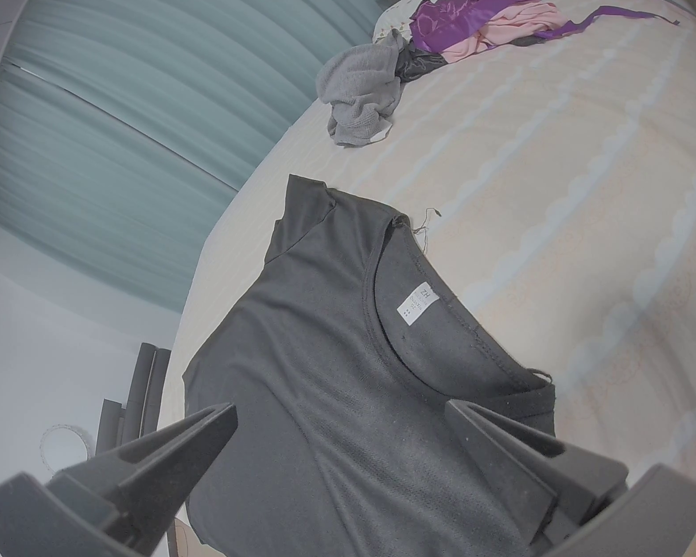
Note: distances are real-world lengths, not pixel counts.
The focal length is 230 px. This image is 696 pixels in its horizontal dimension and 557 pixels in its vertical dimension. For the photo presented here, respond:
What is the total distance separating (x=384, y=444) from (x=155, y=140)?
1.864 m

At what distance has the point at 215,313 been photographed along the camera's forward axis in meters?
0.520

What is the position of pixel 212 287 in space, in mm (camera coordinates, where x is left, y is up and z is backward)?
(422, -25, -647)

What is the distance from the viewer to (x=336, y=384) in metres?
0.186

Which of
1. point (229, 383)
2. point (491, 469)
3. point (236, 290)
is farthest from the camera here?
point (236, 290)

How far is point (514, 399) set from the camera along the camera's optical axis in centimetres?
10.0

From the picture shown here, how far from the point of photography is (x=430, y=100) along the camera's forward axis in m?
0.287

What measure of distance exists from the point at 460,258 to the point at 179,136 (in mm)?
1731

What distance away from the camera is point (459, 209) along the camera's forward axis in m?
0.187

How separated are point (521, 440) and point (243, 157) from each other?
171.4 centimetres

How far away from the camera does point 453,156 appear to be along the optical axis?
21.4cm

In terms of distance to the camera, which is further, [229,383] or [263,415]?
[229,383]

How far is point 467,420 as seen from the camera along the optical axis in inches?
2.77

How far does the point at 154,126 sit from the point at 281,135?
2.745ft

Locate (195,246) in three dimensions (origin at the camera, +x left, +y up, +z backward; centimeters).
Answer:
(127.7, 28.8, -169.1)

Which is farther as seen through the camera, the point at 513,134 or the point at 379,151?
the point at 379,151

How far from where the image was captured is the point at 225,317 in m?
0.430

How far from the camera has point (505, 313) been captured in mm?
130

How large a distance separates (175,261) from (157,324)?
0.851 metres

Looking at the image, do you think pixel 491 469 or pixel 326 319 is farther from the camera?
pixel 326 319

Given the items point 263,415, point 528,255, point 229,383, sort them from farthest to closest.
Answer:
point 229,383 → point 263,415 → point 528,255

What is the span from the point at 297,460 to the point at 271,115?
1.624 meters

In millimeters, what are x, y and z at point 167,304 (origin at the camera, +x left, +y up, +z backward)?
(1965, -257, -2057)
